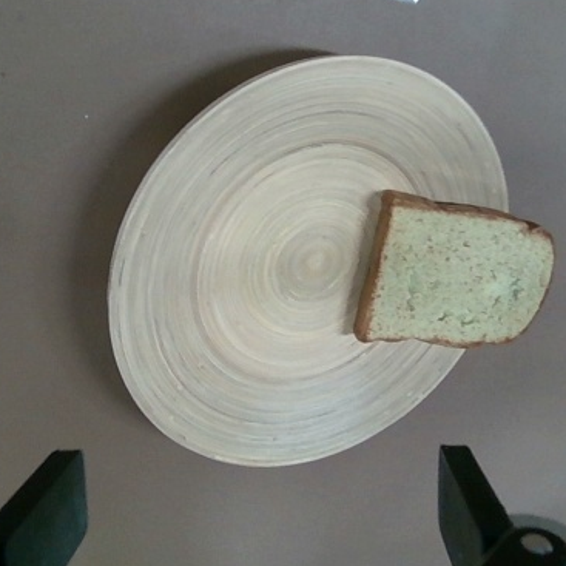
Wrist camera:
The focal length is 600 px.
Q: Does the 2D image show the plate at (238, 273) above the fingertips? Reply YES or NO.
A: YES.
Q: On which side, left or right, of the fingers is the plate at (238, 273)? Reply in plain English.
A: Relative to the end effector, the plate at (238, 273) falls on the left.
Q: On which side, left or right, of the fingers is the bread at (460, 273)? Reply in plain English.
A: Relative to the end effector, the bread at (460, 273) falls on the right.
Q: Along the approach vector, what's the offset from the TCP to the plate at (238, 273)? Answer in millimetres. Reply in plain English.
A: Along the gripper's pointing direction, the plate at (238, 273) lies ahead of the fingertips by 243 millimetres.
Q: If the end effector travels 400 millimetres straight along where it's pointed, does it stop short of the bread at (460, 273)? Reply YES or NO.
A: NO
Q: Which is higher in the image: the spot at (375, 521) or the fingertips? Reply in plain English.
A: The fingertips are higher in the image.
